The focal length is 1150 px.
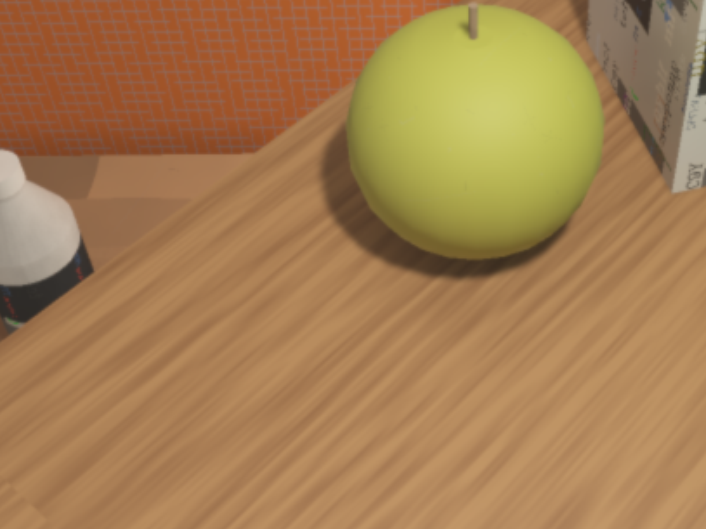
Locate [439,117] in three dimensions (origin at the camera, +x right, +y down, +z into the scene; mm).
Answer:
(23, -38, 299)

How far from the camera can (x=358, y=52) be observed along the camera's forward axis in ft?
2.903

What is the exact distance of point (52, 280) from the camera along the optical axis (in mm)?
738

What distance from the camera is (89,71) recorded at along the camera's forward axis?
919mm

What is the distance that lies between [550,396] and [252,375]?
0.271 feet

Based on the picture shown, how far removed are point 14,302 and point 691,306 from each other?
0.521m

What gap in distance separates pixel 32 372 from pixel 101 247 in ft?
1.875

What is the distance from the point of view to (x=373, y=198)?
32.2 cm

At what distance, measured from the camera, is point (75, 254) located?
746 mm

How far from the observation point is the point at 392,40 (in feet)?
1.048

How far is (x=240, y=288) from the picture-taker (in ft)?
1.135

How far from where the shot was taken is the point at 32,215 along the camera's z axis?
28.19 inches

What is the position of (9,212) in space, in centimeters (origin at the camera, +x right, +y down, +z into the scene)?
(-20.8, -3.2, 70.9)
